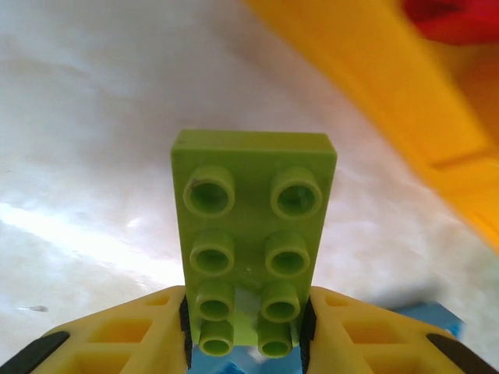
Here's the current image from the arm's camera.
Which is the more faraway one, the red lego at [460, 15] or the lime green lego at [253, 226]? The red lego is further.
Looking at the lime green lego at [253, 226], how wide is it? I'd estimate 3.2 cm.
